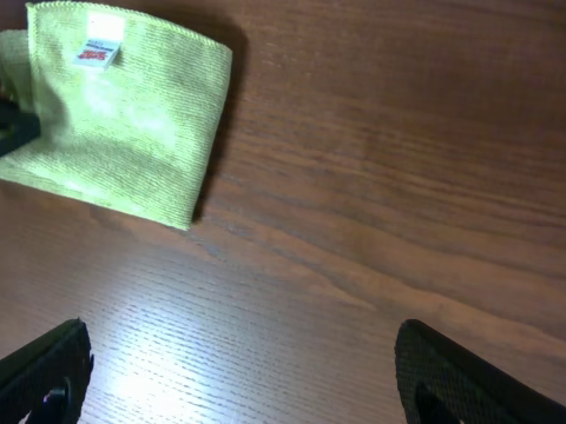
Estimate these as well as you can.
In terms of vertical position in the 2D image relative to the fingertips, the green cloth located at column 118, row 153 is further up.
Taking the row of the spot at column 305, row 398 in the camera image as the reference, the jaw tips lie above it.
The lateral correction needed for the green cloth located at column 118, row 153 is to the left.
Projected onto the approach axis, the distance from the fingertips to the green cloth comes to 17 centimeters.
